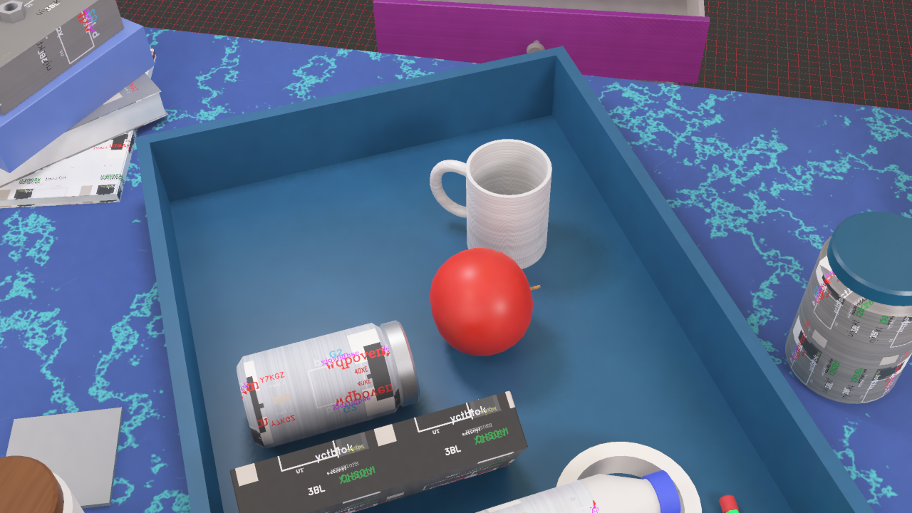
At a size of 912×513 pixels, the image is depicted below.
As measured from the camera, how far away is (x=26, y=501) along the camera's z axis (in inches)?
22.31

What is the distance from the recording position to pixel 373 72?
40.23 inches

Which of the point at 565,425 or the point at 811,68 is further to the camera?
the point at 811,68

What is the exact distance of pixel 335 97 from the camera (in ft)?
2.873

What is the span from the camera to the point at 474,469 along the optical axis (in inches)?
25.71

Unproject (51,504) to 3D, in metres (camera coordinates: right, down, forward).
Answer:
(-0.235, 0.144, 0.565)

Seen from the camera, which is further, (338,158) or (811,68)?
(811,68)

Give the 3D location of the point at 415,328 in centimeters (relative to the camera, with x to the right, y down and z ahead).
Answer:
(-3.3, 5.9, 78.9)

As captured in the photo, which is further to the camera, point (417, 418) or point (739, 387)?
point (739, 387)

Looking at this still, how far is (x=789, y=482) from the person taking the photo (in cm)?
66.9

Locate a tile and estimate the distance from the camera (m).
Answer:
(74, 449), 0.718 m

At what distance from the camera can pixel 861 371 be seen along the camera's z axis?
69.9 cm

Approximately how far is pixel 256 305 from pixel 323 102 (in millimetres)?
196

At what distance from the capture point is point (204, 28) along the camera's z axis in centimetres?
226.7

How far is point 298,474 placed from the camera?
604mm

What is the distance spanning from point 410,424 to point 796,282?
0.381 m

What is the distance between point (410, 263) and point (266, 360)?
19.0 centimetres

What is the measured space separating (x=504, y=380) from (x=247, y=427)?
7.81 inches

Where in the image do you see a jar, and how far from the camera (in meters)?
[856,311], 0.660 meters
